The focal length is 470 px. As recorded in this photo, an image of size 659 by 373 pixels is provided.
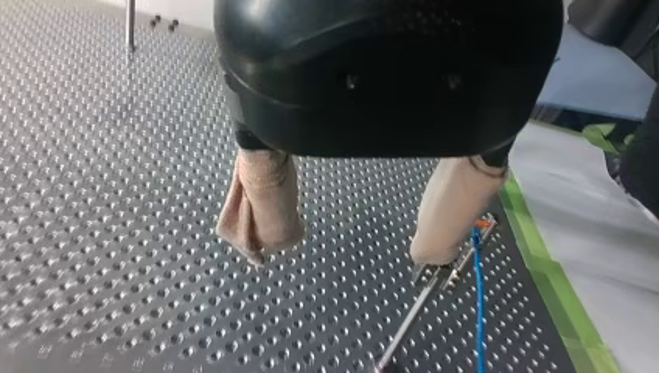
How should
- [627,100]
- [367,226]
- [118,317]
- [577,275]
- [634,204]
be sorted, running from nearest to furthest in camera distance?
[118,317], [367,226], [577,275], [634,204], [627,100]

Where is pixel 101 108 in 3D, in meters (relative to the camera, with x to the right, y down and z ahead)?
(-0.275, -0.110, 0.559)

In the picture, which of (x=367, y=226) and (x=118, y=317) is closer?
(x=118, y=317)

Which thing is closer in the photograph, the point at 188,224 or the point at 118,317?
the point at 118,317

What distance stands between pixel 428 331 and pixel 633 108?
2.714 feet

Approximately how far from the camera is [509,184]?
700 millimetres

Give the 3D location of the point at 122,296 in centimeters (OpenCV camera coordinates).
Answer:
(-16.6, 7.4, 37.0)

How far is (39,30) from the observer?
2.183 feet

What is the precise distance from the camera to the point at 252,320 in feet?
1.258

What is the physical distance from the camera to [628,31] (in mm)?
1233

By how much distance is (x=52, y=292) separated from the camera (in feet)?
1.159

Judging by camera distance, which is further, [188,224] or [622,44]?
[622,44]

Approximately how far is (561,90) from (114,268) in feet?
3.049

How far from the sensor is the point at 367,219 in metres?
0.535

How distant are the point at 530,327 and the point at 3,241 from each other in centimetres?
47.7

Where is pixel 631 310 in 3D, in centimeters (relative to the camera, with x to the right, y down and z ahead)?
(34.2, 12.6, 54.5)

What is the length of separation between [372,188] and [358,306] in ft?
0.659

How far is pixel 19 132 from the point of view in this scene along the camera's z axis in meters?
0.484

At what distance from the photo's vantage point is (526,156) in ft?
2.644

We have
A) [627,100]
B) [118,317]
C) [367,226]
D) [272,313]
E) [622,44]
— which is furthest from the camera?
[622,44]

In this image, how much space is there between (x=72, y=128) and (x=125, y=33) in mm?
285

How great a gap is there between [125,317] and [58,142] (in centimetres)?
24.0

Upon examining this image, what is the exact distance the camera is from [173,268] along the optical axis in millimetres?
403
